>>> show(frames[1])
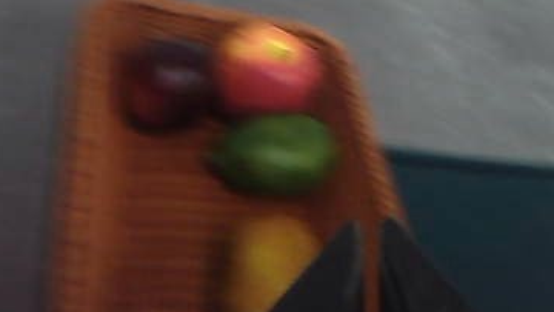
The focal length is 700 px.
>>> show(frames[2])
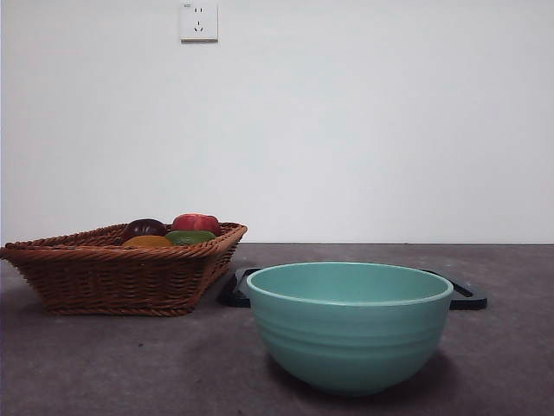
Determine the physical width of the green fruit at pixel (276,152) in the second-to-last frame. approx. 5.3 cm
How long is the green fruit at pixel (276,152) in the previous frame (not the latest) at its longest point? approx. 8.1 cm
